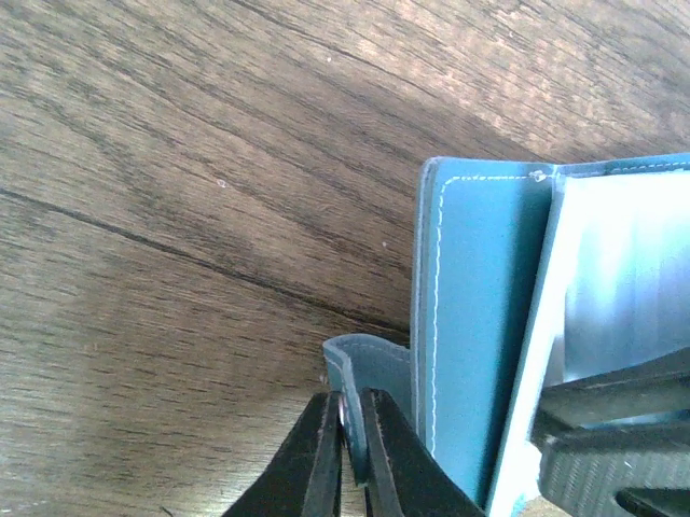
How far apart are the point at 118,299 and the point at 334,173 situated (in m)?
0.06

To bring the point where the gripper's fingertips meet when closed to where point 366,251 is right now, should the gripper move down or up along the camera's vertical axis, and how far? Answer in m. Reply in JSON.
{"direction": "up", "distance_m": 0.038}

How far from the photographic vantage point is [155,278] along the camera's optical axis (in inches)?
3.67

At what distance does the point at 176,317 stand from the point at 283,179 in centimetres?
4.1

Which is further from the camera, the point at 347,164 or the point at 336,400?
the point at 347,164

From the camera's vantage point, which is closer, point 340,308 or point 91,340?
point 91,340

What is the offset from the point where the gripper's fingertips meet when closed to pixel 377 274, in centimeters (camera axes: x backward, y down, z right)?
(-1.8, -3.2, 0.7)

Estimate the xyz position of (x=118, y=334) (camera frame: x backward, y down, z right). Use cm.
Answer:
(-9.1, 1.6, -5.0)

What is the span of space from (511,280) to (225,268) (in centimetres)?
6.6

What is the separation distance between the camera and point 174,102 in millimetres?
93

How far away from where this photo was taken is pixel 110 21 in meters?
0.09

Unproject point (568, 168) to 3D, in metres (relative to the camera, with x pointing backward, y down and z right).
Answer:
(-0.133, -0.030, 0.069)

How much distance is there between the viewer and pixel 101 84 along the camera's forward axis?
0.09 metres

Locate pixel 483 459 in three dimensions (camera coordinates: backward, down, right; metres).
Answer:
(-0.102, 0.048, 0.033)

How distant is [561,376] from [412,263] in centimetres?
6.2

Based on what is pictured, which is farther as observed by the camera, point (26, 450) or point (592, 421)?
point (592, 421)

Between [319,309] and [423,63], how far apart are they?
74 mm

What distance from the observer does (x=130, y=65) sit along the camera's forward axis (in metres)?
0.09

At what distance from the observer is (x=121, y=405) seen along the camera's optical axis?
0.300ft

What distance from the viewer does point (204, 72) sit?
9.6 cm

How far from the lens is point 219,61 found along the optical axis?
9.7cm

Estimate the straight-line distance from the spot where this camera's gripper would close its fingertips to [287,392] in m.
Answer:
0.02

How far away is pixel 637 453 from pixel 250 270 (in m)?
0.09

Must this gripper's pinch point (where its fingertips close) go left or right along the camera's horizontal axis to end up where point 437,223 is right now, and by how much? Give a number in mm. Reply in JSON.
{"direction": "right", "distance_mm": 17}

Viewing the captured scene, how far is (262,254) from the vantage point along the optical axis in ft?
0.33
